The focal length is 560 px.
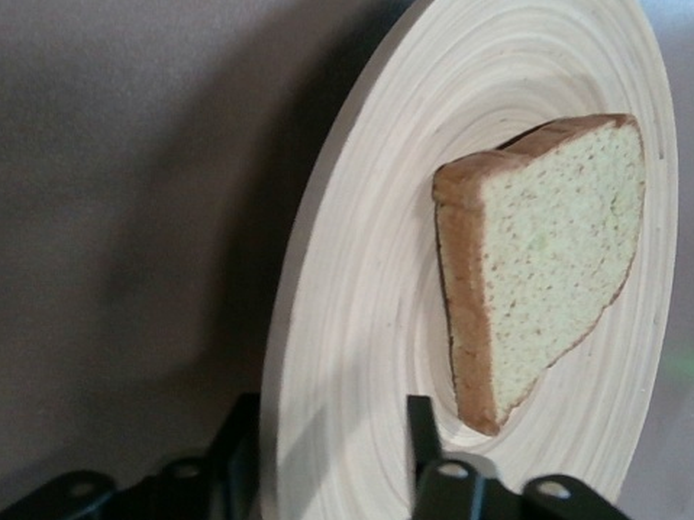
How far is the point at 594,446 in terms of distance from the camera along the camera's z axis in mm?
323

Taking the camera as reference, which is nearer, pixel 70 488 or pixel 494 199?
pixel 70 488

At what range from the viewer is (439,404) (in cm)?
23.8

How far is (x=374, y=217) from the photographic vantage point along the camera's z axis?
16.5 cm

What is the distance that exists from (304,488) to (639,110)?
0.253 metres

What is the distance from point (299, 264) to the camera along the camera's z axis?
0.132 m

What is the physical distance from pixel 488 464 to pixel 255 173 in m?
0.105

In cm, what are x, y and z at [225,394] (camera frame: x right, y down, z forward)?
(-3.7, 4.1, 17.7)

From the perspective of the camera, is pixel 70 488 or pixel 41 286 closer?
pixel 70 488

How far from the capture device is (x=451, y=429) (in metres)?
0.248

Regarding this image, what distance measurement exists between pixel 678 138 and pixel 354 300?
0.431 m

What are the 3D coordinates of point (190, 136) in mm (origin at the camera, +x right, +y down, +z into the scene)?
(-43, -34, 155)

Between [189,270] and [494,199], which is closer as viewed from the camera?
[189,270]

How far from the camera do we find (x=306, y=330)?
139mm

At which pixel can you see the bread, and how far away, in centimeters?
(546, 245), 23.7 centimeters

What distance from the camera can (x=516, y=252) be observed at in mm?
223

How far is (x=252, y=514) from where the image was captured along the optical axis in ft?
0.628

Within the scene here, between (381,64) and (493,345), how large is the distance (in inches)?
5.07

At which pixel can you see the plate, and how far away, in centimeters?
(380, 316), 19.0 centimeters
